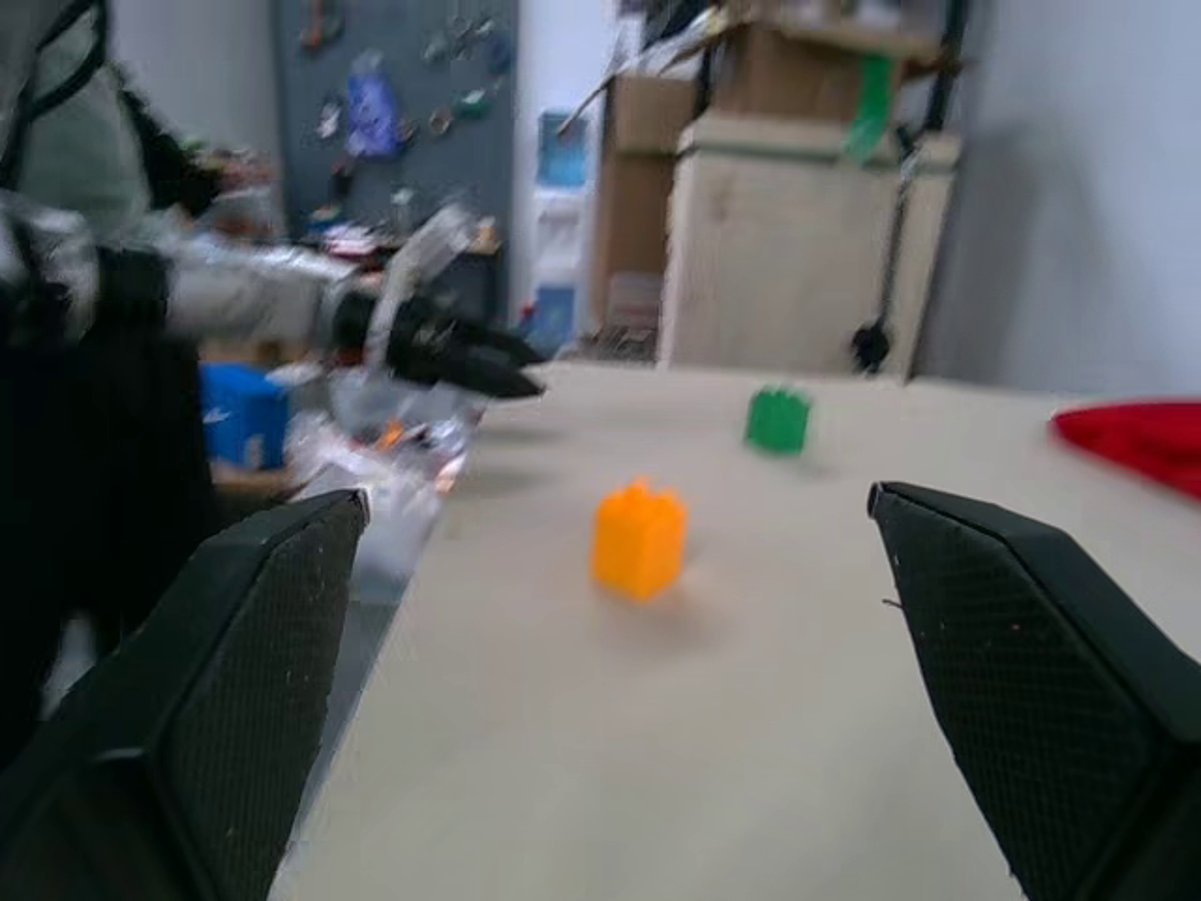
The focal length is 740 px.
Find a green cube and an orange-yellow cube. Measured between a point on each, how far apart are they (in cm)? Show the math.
Green cube: at (777, 419), depth: about 54.0 cm
Orange-yellow cube: at (638, 537), depth: about 32.5 cm
Difference in the image plane: about 13.0 cm
Depth difference = 54.0 - 32.5 = 21.5 cm
Total distance = sqrt(difference in the image plane^2 + depth difference^2) = sqrt(13.0^2 + 21.5^2) = 25.1 cm
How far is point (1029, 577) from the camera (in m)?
0.070
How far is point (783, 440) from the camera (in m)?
0.544
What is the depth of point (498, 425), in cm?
58.5
